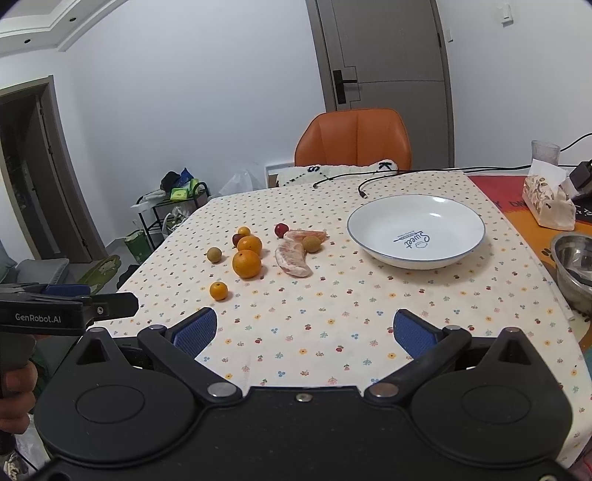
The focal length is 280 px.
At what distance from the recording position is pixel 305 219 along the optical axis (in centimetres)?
54.0

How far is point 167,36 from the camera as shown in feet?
4.830

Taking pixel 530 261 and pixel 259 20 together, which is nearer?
pixel 530 261

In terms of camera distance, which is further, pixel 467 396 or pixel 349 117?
pixel 349 117

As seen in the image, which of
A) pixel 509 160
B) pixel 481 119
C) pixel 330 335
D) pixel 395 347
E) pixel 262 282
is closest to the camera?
pixel 395 347

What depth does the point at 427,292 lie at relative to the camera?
304mm

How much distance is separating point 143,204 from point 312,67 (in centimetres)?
163.0

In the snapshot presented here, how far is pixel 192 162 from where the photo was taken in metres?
2.008

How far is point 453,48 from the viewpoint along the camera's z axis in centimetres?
123.1

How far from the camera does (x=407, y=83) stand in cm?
153.2

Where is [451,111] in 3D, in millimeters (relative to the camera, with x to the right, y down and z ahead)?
(1020, -925, 1564)

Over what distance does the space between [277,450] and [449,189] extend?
63.8cm

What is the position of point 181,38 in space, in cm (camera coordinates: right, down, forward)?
(-92.6, -154.7, 148.9)

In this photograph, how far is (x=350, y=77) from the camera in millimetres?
1571

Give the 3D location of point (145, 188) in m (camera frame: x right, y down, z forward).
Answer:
(-1.431, -0.508, 2.163)

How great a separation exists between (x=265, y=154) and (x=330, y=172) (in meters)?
1.067

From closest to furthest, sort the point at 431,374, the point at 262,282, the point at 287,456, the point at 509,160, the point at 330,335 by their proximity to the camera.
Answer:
1. the point at 287,456
2. the point at 431,374
3. the point at 330,335
4. the point at 262,282
5. the point at 509,160

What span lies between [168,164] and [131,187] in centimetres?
52.0

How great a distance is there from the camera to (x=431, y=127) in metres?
1.657

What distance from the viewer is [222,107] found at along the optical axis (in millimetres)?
1770

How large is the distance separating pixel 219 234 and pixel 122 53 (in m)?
2.316

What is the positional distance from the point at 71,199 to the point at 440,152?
334.8 cm

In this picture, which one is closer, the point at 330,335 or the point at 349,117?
the point at 330,335
